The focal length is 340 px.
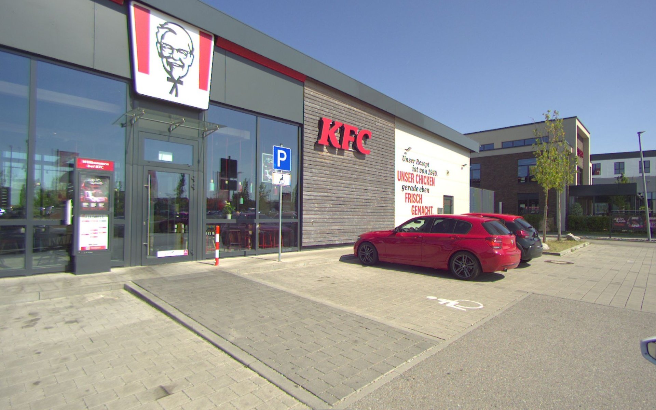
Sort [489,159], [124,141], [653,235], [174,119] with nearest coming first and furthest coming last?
1. [124,141]
2. [174,119]
3. [653,235]
4. [489,159]

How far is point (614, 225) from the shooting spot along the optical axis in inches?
985

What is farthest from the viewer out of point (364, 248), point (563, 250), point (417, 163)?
point (417, 163)

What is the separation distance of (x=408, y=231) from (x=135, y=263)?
6492mm

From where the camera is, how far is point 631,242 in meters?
16.8

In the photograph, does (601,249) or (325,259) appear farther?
(601,249)

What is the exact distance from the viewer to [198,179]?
8.79m

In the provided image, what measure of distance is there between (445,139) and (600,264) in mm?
10762

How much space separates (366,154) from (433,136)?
20.6ft

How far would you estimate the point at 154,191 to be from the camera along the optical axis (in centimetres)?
3389

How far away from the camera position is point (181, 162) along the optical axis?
842cm

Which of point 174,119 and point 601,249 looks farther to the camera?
point 601,249

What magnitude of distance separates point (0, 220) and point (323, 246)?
8.31 meters

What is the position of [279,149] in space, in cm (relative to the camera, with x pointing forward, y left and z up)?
(903, 137, 149)

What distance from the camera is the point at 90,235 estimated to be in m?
6.83

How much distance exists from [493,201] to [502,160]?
721 centimetres

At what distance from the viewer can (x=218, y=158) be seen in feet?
35.2

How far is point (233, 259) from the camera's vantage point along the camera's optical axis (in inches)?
340

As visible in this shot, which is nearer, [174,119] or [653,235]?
[174,119]

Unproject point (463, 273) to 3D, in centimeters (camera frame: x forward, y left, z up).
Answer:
(749, -296, -142)

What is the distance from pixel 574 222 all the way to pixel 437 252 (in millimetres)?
25141

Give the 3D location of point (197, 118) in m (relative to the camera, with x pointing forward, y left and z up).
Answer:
(8.69, 3.43, 2.20)

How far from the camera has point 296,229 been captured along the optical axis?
11.2m
